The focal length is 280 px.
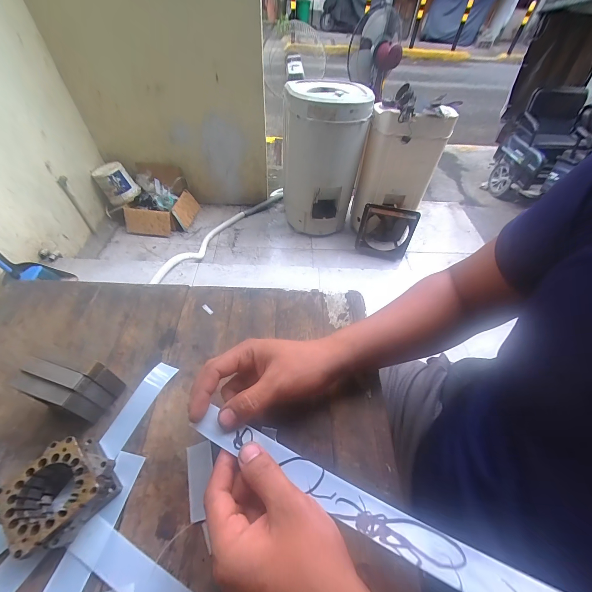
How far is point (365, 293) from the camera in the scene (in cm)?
153.9

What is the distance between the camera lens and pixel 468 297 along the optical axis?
13.72 inches

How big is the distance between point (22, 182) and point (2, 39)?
56.9 centimetres

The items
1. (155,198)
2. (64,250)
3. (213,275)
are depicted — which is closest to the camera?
(213,275)

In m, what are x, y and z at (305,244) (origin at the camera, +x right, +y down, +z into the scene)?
(0.065, -0.342, 1.875)

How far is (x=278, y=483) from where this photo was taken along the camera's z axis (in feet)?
0.685

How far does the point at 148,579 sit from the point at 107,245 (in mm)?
2028

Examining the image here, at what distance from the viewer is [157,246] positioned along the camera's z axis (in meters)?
1.762

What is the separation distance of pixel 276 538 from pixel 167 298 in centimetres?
35.5

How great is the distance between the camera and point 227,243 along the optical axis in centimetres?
184.9

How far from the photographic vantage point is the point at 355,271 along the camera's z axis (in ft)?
4.858

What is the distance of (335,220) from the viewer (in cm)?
185.3

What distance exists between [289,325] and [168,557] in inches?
10.79

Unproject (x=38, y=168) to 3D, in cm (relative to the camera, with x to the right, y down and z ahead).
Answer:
(-128.2, -63.3, 140.1)

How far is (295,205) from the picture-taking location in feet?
5.711

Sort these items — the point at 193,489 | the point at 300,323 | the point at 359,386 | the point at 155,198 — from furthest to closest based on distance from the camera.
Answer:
the point at 155,198
the point at 300,323
the point at 359,386
the point at 193,489

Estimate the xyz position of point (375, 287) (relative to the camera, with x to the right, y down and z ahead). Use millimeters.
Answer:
(437, -45, 1543)

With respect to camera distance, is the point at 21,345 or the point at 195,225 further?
the point at 195,225

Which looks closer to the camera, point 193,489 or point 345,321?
point 193,489

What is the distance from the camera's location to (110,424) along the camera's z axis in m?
0.326

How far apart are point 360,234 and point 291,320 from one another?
1.444m

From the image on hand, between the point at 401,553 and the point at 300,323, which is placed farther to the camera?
the point at 300,323

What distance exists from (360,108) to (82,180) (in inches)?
65.14
